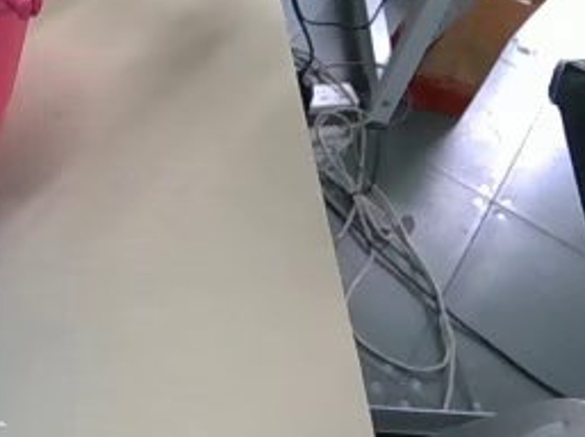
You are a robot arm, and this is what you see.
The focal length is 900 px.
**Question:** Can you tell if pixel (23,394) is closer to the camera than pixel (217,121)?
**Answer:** yes

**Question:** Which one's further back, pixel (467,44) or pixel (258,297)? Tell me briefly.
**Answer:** Between pixel (467,44) and pixel (258,297), the greater distance from the camera belongs to pixel (467,44).

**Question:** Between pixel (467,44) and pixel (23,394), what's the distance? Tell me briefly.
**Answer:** The vector from pixel (467,44) to pixel (23,394) has a length of 53in.

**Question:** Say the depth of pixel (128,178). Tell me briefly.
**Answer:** In this image, the depth of pixel (128,178) is roughly 14in.

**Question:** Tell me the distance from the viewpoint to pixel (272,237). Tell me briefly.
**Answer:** The depth of pixel (272,237) is 14in.

